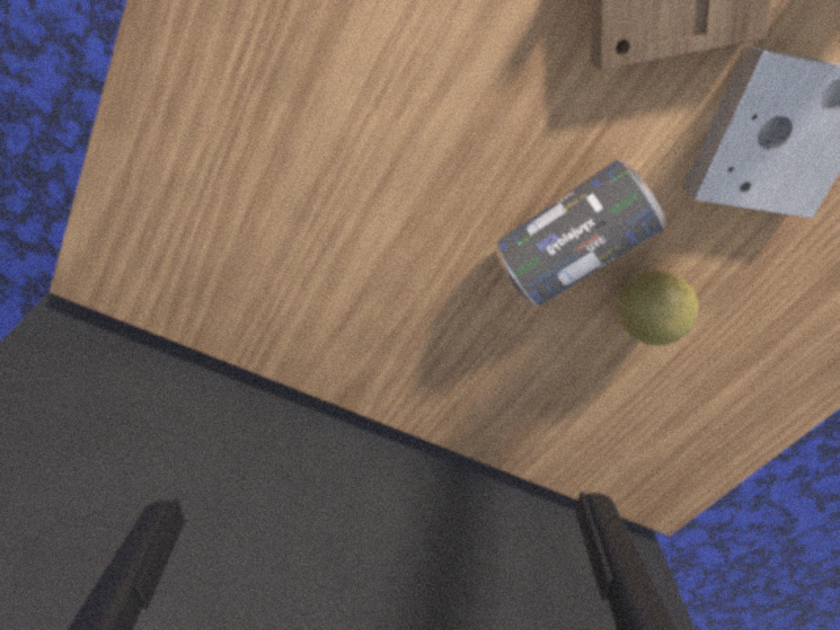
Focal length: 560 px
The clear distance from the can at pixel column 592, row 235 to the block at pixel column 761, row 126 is 0.03 m.
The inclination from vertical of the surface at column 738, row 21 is 90 degrees.
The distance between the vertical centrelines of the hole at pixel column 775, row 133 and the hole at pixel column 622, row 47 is 0.14 m.
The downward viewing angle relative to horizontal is 56 degrees.
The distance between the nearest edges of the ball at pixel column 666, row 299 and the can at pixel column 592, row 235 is 0.04 m.
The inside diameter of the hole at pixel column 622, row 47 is 0.01 m.
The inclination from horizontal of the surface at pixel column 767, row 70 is 0 degrees.
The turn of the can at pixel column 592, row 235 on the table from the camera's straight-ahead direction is 55 degrees.
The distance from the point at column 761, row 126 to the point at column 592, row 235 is 0.15 m.
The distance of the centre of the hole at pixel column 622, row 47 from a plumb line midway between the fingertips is 0.16 m.
